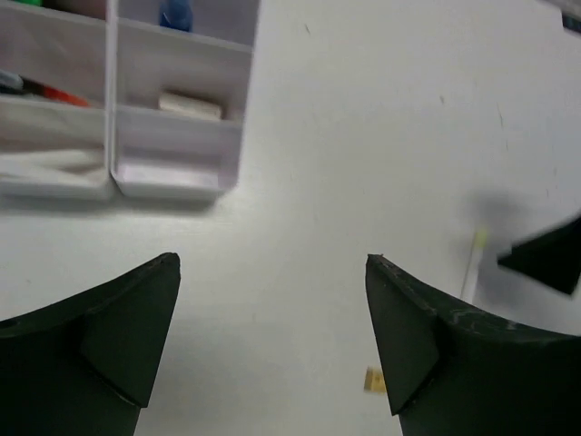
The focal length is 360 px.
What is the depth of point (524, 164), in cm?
52.2
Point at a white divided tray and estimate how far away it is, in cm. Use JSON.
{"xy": [105, 52], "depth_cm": 25.4}
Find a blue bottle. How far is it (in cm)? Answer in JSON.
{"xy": [176, 15], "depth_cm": 24.3}
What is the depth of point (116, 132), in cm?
25.9
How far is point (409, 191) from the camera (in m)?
0.440
